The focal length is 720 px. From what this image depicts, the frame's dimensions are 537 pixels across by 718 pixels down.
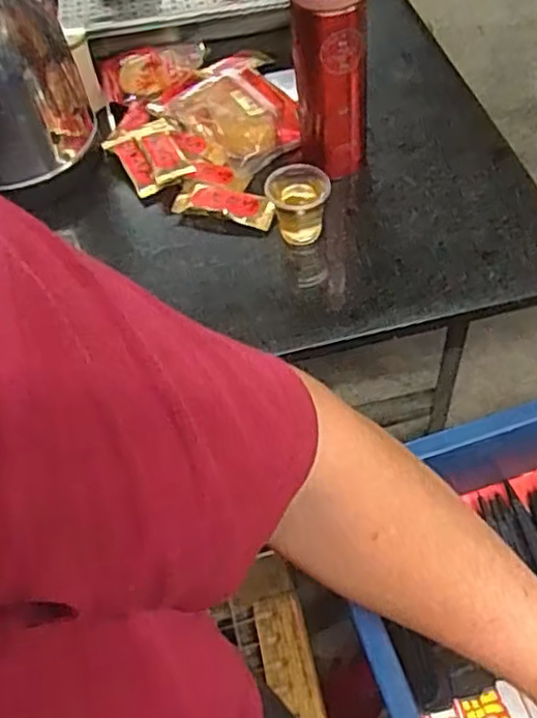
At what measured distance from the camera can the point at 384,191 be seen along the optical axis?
0.630 metres

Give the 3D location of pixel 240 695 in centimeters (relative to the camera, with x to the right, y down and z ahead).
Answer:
(-1.3, 16.4, 36.4)

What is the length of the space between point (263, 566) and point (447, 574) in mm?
214

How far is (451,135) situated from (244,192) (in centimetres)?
20.9

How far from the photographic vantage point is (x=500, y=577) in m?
0.330

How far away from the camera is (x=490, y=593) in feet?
1.061

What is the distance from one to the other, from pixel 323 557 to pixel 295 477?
0.054 metres

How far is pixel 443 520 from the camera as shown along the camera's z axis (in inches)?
12.62

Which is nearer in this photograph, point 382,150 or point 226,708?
point 226,708

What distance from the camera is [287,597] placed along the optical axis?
1.622 feet

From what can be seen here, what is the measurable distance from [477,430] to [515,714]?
0.540 feet

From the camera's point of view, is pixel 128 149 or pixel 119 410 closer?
pixel 119 410

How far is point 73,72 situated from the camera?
0.689m

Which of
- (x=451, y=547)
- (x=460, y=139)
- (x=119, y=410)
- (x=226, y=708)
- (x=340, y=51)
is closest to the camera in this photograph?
(x=119, y=410)

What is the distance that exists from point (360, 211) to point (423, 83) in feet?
0.654

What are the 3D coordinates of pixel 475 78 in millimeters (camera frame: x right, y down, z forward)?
(463, -627, 1557)

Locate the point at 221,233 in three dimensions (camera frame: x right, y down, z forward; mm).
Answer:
(-40, -109, 621)

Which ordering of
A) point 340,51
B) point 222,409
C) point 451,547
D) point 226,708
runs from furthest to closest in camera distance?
point 340,51 > point 226,708 > point 451,547 > point 222,409

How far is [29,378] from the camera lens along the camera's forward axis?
17.7 centimetres

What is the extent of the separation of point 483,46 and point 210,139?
1.174 meters

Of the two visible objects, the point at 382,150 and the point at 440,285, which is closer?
the point at 440,285

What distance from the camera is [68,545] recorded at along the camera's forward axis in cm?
19.6

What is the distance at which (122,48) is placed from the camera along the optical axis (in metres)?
0.787
